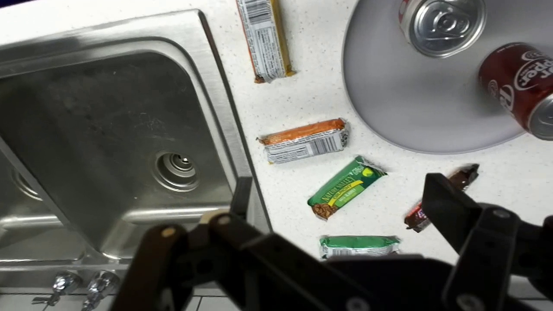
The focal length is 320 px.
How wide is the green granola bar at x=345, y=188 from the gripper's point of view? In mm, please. roughly 46 mm
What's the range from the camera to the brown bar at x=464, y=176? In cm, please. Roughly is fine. roughly 42 cm
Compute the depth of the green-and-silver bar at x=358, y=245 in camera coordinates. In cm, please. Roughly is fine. roughly 53 cm
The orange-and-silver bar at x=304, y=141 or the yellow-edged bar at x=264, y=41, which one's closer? the yellow-edged bar
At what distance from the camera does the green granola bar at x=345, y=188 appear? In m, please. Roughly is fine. roughly 0.46 m
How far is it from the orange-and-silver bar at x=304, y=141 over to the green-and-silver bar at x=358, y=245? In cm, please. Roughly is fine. roughly 23 cm
